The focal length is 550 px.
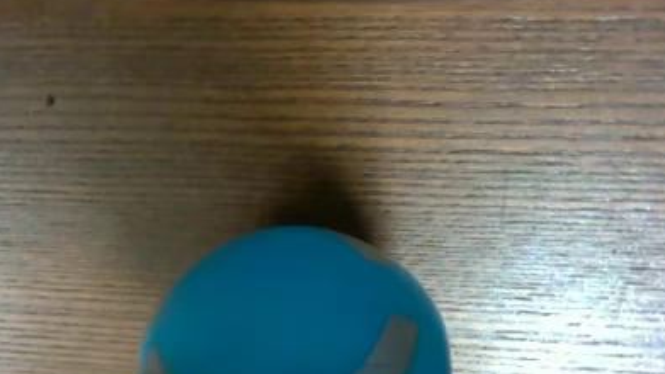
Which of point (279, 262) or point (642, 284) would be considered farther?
point (642, 284)

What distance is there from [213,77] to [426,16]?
42 millimetres

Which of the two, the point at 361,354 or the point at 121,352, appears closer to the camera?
the point at 361,354

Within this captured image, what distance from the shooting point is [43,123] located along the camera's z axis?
112 mm

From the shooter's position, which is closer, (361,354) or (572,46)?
(361,354)

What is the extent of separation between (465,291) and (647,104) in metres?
0.051

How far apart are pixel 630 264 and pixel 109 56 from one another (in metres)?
0.117

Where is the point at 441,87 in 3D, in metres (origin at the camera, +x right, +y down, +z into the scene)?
(0.021, -0.019, 0.110)

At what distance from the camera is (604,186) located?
0.383 ft

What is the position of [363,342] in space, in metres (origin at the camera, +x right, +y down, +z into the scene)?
(0.004, 0.023, 0.081)

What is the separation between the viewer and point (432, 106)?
0.111 m

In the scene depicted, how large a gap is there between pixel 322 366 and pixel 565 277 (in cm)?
7.0

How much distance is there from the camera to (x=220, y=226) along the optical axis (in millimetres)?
120

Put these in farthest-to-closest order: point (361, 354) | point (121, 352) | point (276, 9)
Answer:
1. point (121, 352)
2. point (276, 9)
3. point (361, 354)

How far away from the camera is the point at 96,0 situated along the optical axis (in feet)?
0.341

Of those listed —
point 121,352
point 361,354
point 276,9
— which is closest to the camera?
point 361,354

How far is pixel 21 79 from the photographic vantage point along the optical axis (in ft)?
0.358

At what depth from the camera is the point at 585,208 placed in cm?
11.8

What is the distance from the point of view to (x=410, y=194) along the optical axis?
0.117 meters

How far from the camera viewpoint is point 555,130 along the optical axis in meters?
0.113

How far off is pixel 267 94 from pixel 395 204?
0.116ft

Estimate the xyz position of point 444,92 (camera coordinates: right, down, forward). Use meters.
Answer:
(0.021, -0.018, 0.110)

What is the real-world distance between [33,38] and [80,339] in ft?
0.239
